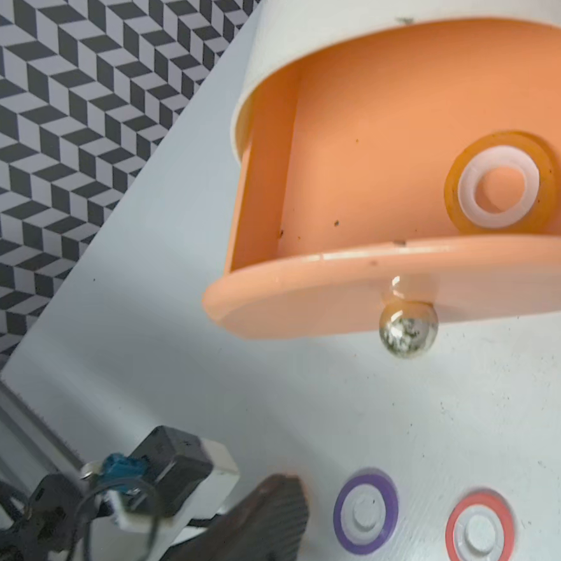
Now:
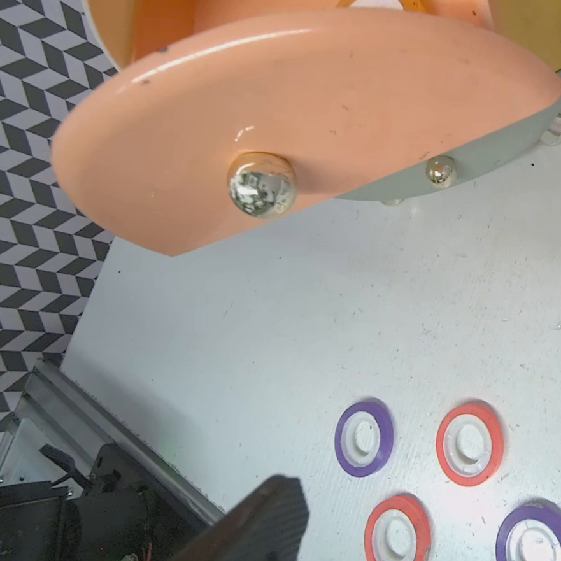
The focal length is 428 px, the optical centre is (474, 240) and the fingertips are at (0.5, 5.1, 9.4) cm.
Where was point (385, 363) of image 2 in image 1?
[397, 437]
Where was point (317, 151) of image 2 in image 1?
[463, 302]
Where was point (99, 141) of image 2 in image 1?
[293, 287]
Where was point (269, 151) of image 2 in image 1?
[424, 301]
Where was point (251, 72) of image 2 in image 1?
[466, 266]
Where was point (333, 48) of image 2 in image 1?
[543, 260]
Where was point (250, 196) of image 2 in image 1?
[399, 337]
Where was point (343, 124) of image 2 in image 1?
[503, 293]
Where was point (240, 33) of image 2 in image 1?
[475, 243]
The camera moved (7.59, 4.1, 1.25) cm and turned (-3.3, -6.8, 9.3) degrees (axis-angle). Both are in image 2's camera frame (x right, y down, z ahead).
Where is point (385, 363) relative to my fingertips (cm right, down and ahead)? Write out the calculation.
In image 1: (397, 437)
Lens distortion: small
Corrected for the turn = (397, 437) rotated by (3.3, 6.8, -9.3) degrees = (479, 412)
Disparity in x = 479 − 385 = 94 px
Pixels from centre = 479 − 474 = 5 px
Depth = (focal length × move right − pixels from centre × move ahead) ÷ disparity = (428 × 7.59 − 5 × 1.25) ÷ 94 = (3248.52 − 6.25) ÷ 94 = 3242.27 ÷ 94 = 34.5 cm
Right of the camera ≈ -7.2 cm
Down from the camera ≈ 9.4 cm
Offset = (right, down, depth) − fingertips = (-7.2, 9.4, 34.5) − (0.5, 5.1, 9.4) = (-7.7, 4.3, 25.1) cm
Would the fingertips close on that exact spot? no
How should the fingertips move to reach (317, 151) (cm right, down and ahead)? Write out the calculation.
In image 1: (463, 302)
Lens distortion: small
Corrected for the turn = (463, 302) rotated by (3.3, 6.8, -9.3) degrees = (522, 274)
Disparity in x = 522 − 317 = 205 px
Pixels from centre = 522 − 474 = 48 px
Depth = (focal length × move right − pixels from centre × move ahead) ÷ disparity = (428 × 7.59 − 48 × 1.25) ÷ 205 = (3248.52 − 60) ÷ 205 = 3188.52 ÷ 205 = 15.6 cm
Right of the camera ≈ -5.8 cm
Down from the camera ≈ -3.0 cm
Offset = (right, down, depth) − fingertips = (-5.8, -3.0, 15.6) − (0.5, 5.1, 9.4) = (-6.3, -8.1, 6.2) cm
Would the fingertips close on that exact spot? no
